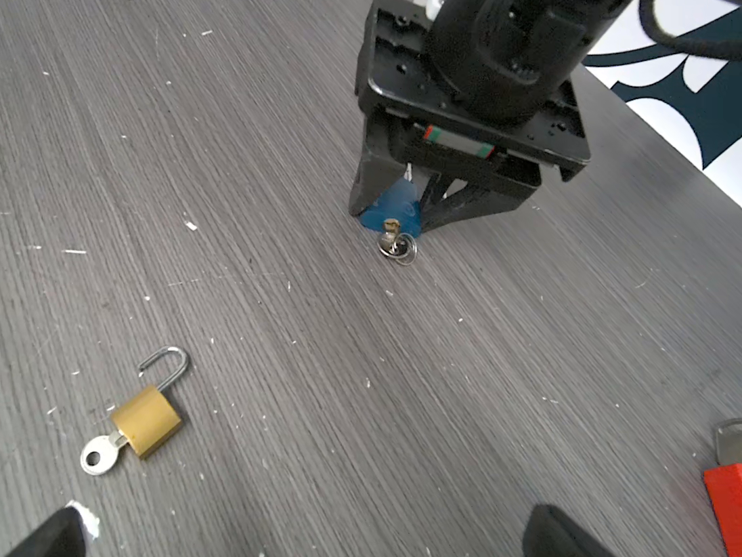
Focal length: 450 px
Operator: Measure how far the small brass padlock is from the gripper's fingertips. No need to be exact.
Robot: 106 millimeters.
